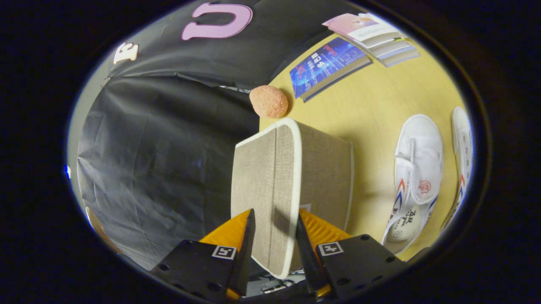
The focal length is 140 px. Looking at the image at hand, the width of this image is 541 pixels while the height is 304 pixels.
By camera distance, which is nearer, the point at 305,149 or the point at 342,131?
the point at 305,149

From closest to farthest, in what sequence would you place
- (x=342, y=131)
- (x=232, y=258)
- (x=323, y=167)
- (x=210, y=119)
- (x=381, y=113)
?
1. (x=232, y=258)
2. (x=323, y=167)
3. (x=381, y=113)
4. (x=342, y=131)
5. (x=210, y=119)

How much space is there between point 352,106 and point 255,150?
242 millimetres

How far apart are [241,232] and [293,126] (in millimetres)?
133

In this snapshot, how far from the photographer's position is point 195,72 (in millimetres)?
554

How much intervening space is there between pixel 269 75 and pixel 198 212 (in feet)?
2.993

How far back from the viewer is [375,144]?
21.7 cm

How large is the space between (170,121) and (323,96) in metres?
0.699

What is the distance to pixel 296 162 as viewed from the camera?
0.138 m

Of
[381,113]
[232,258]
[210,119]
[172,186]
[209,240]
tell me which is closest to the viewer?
[232,258]

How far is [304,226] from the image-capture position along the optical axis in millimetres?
108

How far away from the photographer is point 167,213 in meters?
0.464

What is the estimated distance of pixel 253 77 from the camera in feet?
2.159

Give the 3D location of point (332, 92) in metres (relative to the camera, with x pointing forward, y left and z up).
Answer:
(0.303, -0.153, 0.197)

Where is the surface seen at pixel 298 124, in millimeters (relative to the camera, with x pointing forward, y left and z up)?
(147, -27, 42)

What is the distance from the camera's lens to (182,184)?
0.545 meters

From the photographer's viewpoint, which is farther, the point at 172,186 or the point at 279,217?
the point at 172,186

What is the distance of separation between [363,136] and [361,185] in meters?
0.114

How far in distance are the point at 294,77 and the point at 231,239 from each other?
19.65 inches

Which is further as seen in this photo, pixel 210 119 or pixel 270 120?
pixel 210 119

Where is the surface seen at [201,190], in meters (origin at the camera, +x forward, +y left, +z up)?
(0.591, 0.352, -0.183)

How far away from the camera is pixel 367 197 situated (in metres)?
0.218

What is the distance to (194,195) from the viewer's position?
1.858 ft
